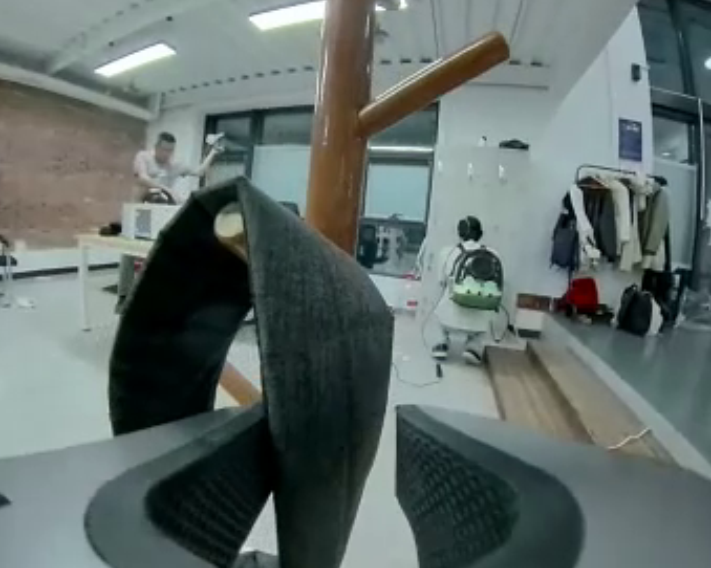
Operator: does the peg seen at (435,82) sit further than 0.3m away from the lens
(Y/N)
Robot: N
Operator: What depth would a depth sensor at the camera report for point (93,175), in m?
Robot: 3.4
Operator: Do you think point (108,311) or point (49,363) is closer to the camera?
Robot: point (49,363)
Operator: What's the distance between the peg seen at (435,82) and point (49,363), in m?
Robot: 2.6
Operator: What's the depth to point (554,233), in m?
Robot: 2.9
